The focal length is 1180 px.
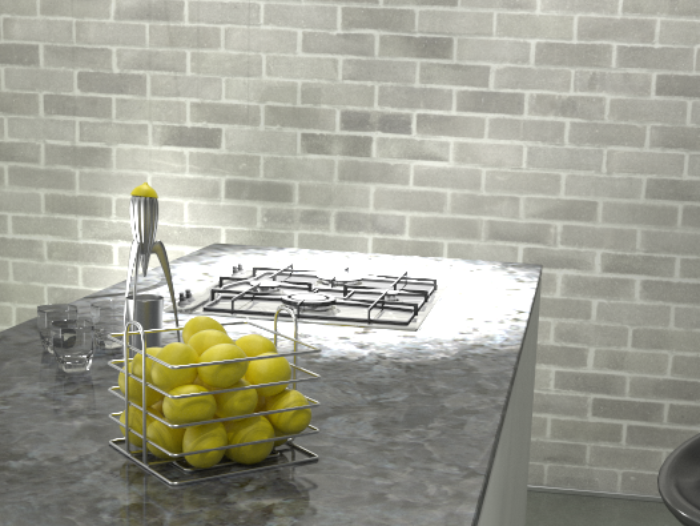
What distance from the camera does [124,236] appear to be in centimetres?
440

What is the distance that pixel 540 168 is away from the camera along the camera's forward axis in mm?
4067

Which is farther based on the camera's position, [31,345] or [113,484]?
[31,345]

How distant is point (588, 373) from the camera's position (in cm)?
414

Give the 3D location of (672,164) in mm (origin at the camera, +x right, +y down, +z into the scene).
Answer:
(1097, -336, 3979)

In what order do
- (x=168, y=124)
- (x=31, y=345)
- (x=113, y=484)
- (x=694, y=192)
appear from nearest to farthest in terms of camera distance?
1. (x=113, y=484)
2. (x=31, y=345)
3. (x=694, y=192)
4. (x=168, y=124)

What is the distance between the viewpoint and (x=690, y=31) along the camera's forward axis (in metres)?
3.91

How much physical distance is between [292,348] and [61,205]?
2589mm

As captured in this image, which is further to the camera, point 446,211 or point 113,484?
point 446,211

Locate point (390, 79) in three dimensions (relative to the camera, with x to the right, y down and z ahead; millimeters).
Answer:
(143, -631, 4130)

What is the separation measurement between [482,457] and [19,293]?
11.0ft

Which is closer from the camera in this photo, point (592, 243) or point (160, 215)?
point (592, 243)

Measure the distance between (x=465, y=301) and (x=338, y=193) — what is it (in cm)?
174

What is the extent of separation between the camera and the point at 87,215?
174 inches

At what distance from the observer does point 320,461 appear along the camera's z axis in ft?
4.73

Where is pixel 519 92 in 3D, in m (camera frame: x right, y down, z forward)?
(0.58, -0.58, 4.05)

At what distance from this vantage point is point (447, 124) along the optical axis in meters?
4.11

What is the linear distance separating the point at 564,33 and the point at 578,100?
224 mm

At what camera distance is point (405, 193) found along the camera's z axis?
4.18 m

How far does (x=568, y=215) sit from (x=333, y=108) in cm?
90

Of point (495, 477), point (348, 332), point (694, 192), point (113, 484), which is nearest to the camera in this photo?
point (113, 484)

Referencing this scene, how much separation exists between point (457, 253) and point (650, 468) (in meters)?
1.04

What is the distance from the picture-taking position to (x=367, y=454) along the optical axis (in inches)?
58.0
